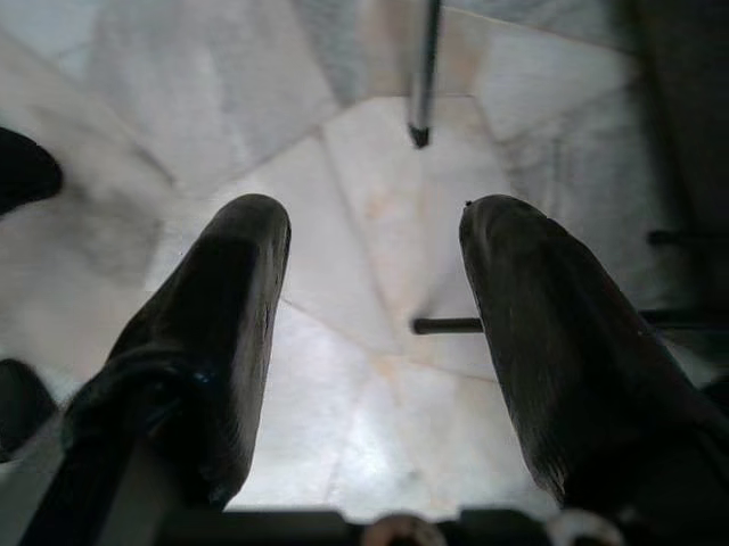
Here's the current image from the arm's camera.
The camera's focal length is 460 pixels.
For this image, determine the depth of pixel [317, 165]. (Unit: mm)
That's 674 millimeters.
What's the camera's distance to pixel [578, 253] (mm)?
Close to 70 millimeters.
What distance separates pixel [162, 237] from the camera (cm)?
Approximately 63.1 centimeters.
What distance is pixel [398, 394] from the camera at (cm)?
It's about 70.3 centimeters away.
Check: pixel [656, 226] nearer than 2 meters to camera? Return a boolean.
true
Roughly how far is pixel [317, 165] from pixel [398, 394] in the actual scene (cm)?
They're about 36.4 centimeters apart.
